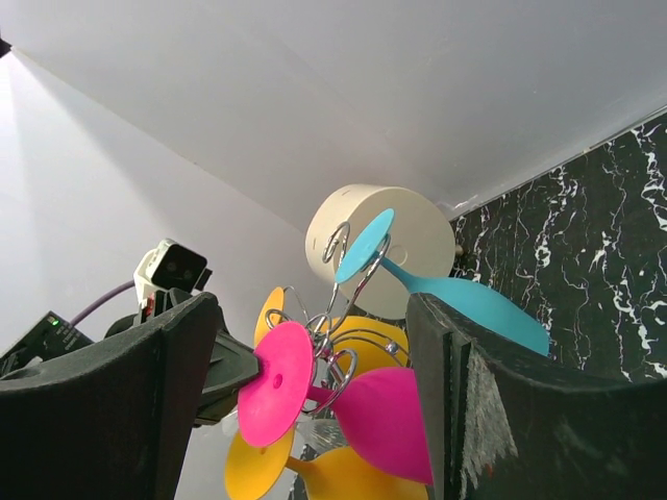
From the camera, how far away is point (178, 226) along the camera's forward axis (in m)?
0.940

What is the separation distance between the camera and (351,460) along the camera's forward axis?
35.3 centimetres

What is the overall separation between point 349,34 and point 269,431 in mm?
633

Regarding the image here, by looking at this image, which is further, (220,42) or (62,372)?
(220,42)

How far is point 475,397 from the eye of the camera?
85mm

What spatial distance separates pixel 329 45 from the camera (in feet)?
2.248

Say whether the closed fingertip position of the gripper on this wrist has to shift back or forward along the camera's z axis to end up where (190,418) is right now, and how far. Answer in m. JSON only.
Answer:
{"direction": "back", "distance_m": 0.032}

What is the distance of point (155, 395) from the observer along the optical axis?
93mm

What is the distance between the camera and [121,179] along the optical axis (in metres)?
0.904

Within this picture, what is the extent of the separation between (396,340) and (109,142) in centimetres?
79.7

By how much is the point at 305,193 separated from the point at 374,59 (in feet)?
1.278

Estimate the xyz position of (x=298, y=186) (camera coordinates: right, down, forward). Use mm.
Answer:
(-86, -162, 993)

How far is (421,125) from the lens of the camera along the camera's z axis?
75.8cm

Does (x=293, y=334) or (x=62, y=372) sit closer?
(x=62, y=372)

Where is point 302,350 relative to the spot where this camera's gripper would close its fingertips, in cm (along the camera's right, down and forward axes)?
(-1.0, 3.9, 8.9)

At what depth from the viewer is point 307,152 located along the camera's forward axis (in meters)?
0.898

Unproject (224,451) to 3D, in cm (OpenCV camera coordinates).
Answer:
(-22.6, 40.8, 84.1)

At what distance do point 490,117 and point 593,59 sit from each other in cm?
16.3

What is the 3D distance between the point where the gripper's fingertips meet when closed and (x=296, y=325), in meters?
0.108

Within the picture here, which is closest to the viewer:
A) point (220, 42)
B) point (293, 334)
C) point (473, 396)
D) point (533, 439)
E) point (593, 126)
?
point (533, 439)

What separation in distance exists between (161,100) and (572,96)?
78.9 centimetres

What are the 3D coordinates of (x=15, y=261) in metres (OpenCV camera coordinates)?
(-0.591, 0.015, 0.751)

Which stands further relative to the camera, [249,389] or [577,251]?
[577,251]

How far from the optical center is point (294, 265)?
42.41 inches

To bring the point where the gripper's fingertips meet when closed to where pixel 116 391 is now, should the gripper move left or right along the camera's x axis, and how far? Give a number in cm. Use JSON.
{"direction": "left", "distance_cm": 3.2}

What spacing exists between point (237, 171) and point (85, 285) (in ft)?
1.371

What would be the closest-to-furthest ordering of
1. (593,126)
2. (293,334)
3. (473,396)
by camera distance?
(473,396) < (293,334) < (593,126)
